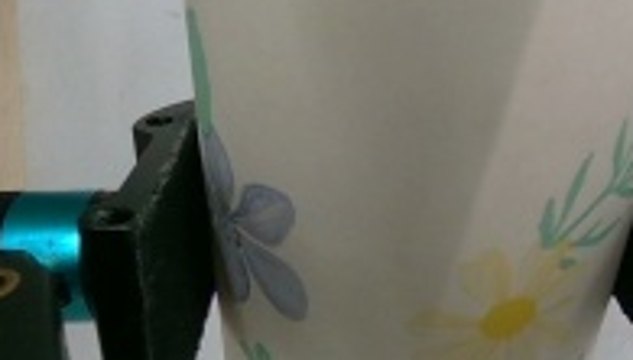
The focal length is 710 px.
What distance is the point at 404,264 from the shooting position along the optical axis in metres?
0.07

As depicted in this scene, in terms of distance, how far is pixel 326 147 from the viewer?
67 mm

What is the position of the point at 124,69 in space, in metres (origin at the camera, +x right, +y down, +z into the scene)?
(-0.054, -0.032, 0.205)

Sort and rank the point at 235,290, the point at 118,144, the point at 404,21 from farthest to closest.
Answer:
the point at 118,144 → the point at 235,290 → the point at 404,21

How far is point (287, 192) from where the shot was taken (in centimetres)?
7.2

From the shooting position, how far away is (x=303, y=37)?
0.206ft

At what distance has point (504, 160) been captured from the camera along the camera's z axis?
0.07 metres

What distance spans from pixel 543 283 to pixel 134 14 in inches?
6.55

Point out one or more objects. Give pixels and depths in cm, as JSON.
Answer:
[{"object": "flowered paper cup", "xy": [426, 170], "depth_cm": 6.6}]

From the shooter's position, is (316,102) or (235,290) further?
(235,290)

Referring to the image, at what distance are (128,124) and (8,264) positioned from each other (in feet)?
0.45

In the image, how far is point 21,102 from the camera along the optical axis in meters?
0.20

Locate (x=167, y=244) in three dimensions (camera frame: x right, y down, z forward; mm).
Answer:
(-16, 7, 78)

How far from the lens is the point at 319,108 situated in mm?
66

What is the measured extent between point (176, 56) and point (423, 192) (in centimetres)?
15.2

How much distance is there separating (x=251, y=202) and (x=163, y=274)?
0.01 m

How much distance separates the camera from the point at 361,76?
6.3 cm
